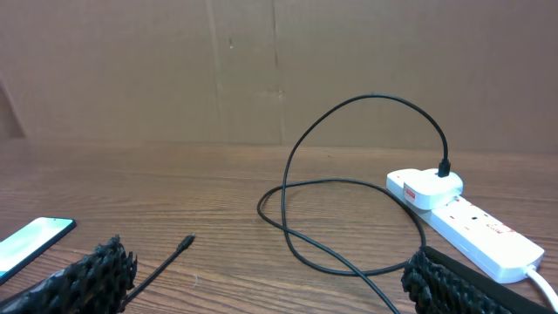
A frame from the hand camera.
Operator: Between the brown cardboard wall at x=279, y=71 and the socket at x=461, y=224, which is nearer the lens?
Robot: The socket
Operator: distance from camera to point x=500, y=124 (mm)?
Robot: Approximately 532 mm
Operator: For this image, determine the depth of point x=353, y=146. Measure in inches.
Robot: Approximately 24.4 in
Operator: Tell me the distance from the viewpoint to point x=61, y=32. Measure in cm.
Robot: Approximately 69.0 cm
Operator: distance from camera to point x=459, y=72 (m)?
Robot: Approximately 0.515 m
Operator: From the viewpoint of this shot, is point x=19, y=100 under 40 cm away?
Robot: No
